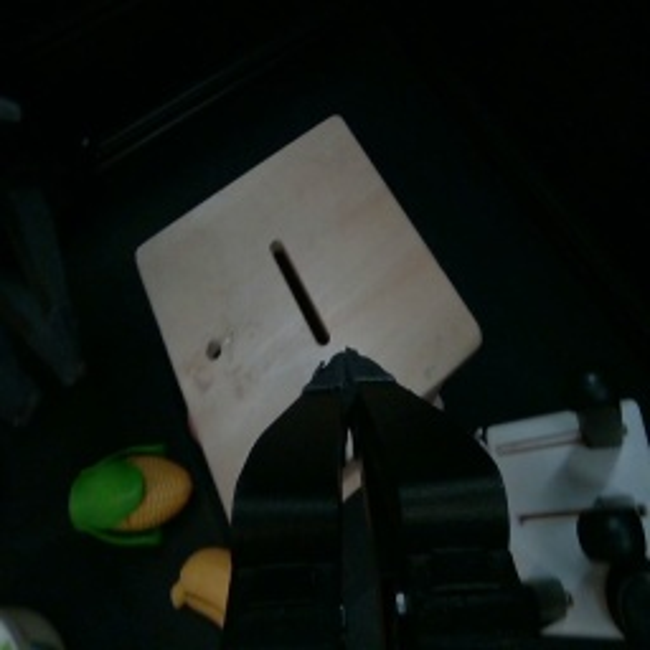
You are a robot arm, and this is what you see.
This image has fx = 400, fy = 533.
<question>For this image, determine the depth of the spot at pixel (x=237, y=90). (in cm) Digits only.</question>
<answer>58.3</answer>
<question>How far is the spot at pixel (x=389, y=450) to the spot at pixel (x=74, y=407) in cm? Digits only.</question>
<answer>44.7</answer>
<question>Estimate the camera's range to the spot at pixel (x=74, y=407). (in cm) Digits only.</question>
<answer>42.8</answer>
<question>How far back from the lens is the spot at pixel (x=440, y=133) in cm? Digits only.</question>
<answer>53.0</answer>
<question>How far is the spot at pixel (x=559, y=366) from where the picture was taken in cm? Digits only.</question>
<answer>40.7</answer>
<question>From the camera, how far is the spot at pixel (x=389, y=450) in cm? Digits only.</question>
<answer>8.7</answer>
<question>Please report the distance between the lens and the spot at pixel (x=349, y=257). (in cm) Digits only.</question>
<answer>27.8</answer>
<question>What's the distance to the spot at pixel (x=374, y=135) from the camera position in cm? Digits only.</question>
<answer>53.4</answer>
